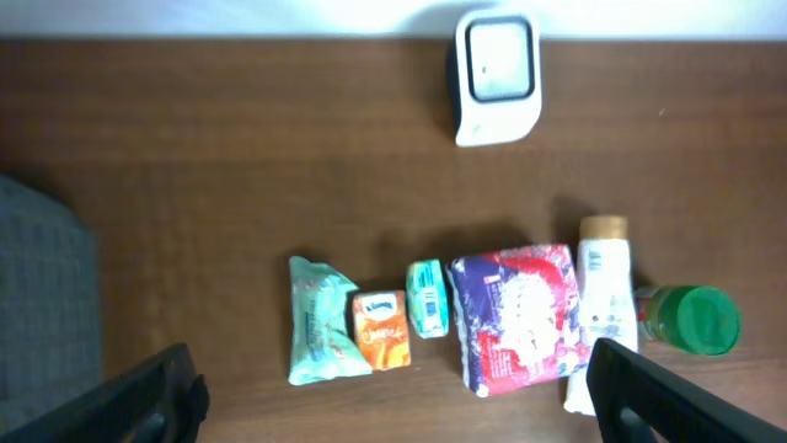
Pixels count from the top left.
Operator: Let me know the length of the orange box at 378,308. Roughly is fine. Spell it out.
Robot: eight centimetres
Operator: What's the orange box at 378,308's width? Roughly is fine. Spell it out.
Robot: five centimetres
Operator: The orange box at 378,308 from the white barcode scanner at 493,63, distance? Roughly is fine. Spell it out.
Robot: twenty-eight centimetres
